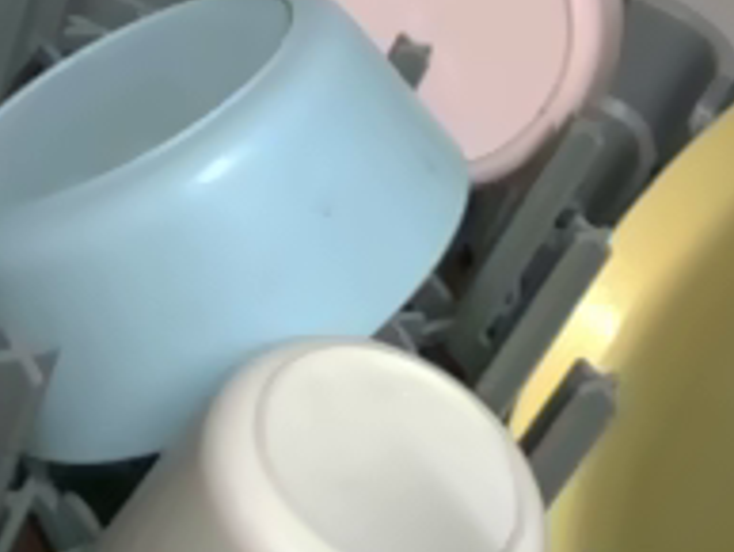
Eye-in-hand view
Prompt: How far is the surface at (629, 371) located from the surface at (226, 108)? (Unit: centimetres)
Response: 14.9 centimetres

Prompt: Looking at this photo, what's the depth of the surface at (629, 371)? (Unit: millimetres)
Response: 328 millimetres

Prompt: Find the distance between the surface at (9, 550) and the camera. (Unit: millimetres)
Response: 268 millimetres

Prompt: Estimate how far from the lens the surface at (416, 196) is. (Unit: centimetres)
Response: 24.4 centimetres

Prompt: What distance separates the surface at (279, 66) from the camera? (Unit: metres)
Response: 0.234 metres

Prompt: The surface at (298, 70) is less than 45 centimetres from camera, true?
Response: yes

